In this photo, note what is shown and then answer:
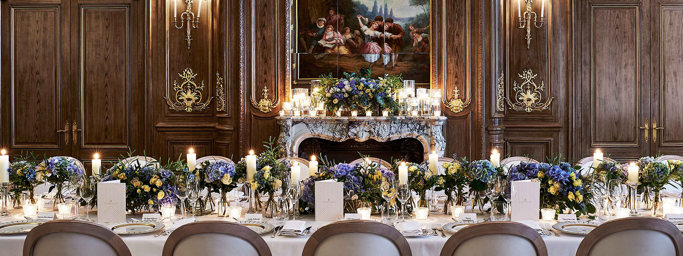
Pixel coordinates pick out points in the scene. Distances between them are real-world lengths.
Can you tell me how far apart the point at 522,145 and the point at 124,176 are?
4.71 metres

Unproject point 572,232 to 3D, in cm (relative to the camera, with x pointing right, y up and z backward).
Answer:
(101, -46, -248)

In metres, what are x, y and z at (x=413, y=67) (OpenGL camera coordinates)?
(0.81, 0.68, -6.44)

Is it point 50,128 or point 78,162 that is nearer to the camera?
point 78,162

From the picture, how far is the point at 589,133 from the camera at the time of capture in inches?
259

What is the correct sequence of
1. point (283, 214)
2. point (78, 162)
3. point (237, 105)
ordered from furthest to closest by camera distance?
point (237, 105)
point (78, 162)
point (283, 214)

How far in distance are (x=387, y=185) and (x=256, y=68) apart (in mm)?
3912

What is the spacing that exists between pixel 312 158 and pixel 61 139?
490 centimetres

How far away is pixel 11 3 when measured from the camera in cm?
676

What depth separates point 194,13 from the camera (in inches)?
260

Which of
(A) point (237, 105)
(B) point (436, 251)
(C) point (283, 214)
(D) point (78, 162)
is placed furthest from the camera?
(A) point (237, 105)

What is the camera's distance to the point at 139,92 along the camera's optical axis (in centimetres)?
678

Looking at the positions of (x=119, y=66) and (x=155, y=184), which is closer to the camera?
(x=155, y=184)

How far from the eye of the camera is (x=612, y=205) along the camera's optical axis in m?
2.89

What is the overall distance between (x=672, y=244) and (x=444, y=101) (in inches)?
168

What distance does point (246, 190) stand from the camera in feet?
9.71

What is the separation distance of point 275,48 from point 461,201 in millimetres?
3772

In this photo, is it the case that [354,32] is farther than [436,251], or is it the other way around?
[354,32]

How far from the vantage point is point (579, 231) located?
251 centimetres

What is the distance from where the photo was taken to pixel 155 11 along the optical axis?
6.64 m

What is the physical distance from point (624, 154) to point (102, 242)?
6.03 metres

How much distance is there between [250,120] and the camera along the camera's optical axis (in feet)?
21.0

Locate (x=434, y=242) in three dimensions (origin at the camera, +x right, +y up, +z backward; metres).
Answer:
(0.40, -0.49, -2.42)
